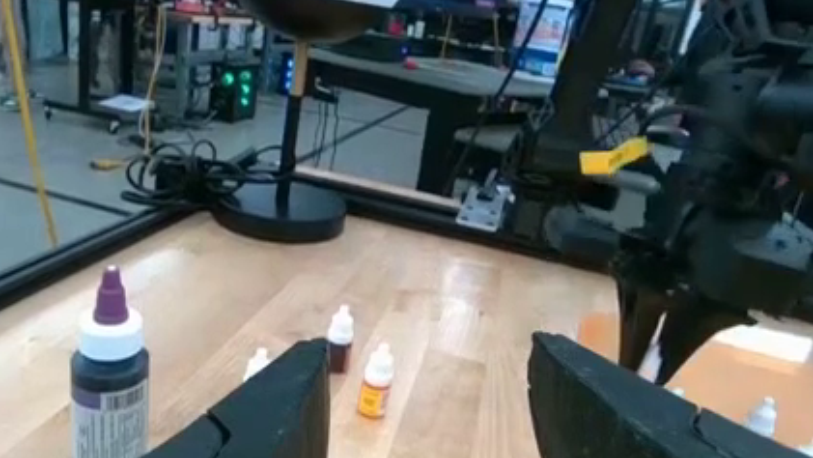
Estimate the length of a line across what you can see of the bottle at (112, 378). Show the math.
Real size ≈ 3.2 cm
Edge pixels: (72, 378), (147, 378)
Apparent size = 147 - 72 = 75 px
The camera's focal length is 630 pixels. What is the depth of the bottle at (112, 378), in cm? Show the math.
Distance from the camera = focal length * real size / apparent size = 630 * 3.2 / 75 = 26.9 cm
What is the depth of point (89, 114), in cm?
457.3
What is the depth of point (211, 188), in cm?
69.7
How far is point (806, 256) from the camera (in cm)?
32.9
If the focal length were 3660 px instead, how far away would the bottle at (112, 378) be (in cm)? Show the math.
Distance from the camera = focal length * real size / apparent size = 3660 * 3.2 / 75 = 156.2 cm
